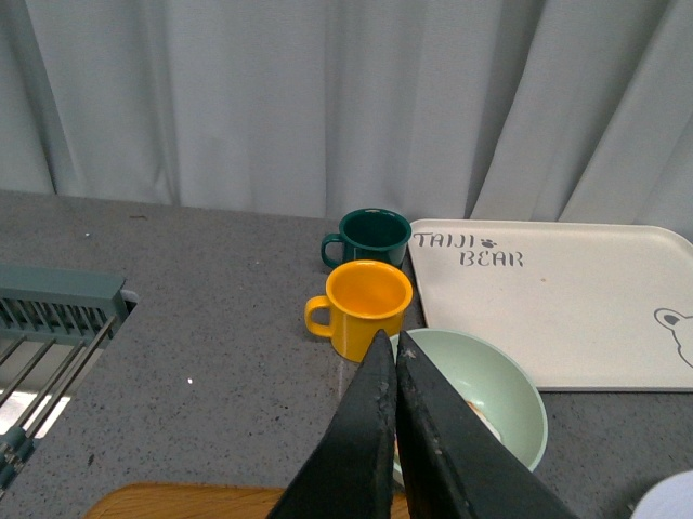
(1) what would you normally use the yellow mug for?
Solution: it's normally used for drinking things like coffee or tea.
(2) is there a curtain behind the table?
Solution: yes, a light grey curtain hangs behind it.
(3) What depth would a depth sensor at the camera report for the pale green bowl seen at (x=506, y=389) (cm)?
Solution: 33.5
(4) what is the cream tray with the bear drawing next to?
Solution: it's next to the mugs, on their right.
(5) Distance, the pale green bowl seen at (x=506, y=389) to the spot at pixel (x=668, y=169) (cm)?
Solution: 40.8
